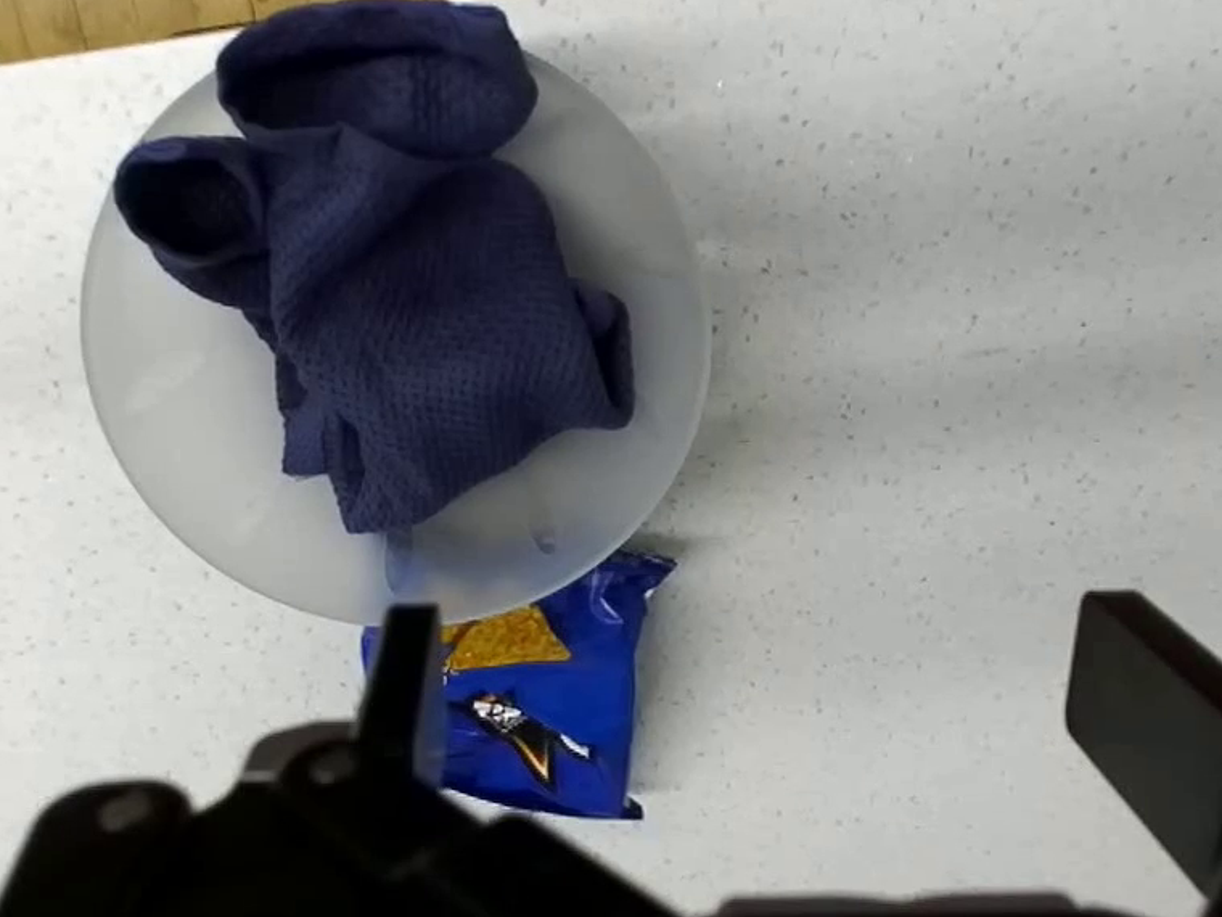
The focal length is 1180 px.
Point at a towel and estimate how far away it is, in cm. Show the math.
Pixel: (344, 222)
Edges: (267, 20), (486, 478)
Span in the image = sqrt((486 - 267)**2 + (478 - 20)**2) = 508 px
Physical span ~ 16.7 cm
Depth = focal length * physical span / span in the image = 1180 * 16.7 / 508 = 38.8 cm
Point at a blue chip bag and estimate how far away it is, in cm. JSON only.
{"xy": [537, 665], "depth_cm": 48.6}
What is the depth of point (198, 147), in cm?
34.3
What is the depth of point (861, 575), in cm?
52.0
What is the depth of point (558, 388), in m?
0.403
